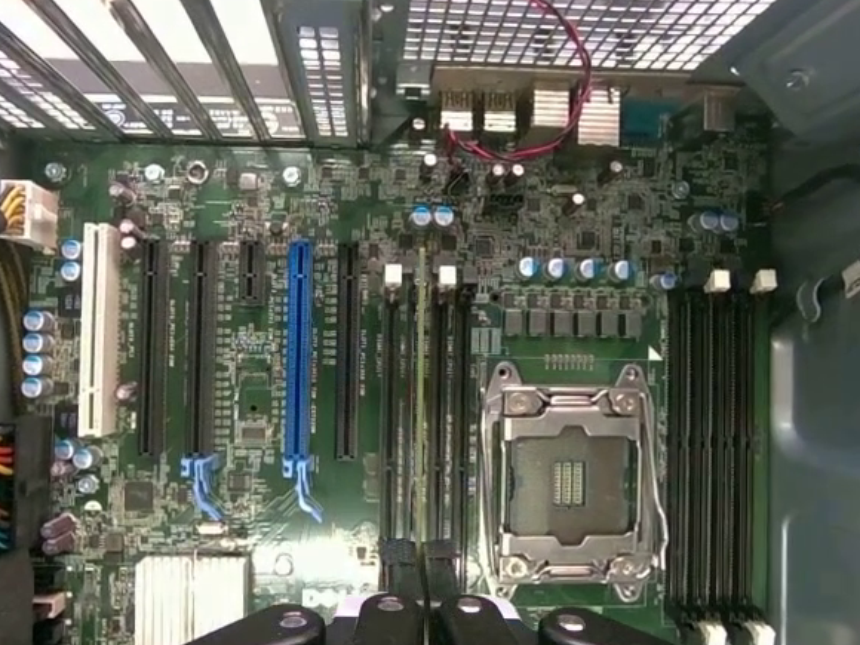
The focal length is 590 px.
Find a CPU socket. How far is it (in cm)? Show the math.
Pixel: (573, 510)
Edge pixels: (571, 582), (576, 386)
Apparent size = sqrt((576 - 571)^2 + (582 - 386)^2) = 196 px
Actual size ≈ 8.3 cm
Depth = focal length * actual size / apparent size = 590 * 8.3 / 196 = 25.0 cm
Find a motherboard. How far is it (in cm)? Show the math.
Pixel: (306, 356)
Edge pixels: (35, 409), (766, 397)
Apparent size = sqrt((766 - 35)^2 + (409 - 397)^2) = 731 px
Actual size ≈ 31.6 cm
Depth = focal length * actual size / apparent size = 590 * 31.6 / 731 = 25.5 cm
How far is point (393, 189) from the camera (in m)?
0.254
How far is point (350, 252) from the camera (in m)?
0.247
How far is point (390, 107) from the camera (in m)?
0.245
